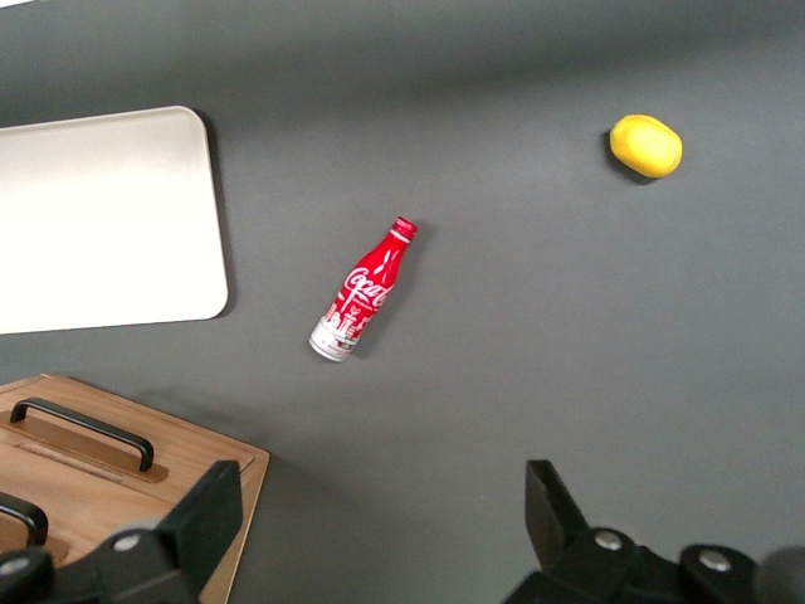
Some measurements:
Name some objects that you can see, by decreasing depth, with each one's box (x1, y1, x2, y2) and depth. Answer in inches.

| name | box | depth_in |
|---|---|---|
| white tray | [0, 107, 228, 333] | 25.4 |
| red coca-cola bottle | [309, 216, 418, 361] | 22.6 |
| yellow lemon | [610, 115, 683, 177] | 20.5 |
| wooden drawer box | [0, 375, 269, 604] | 19.3 |

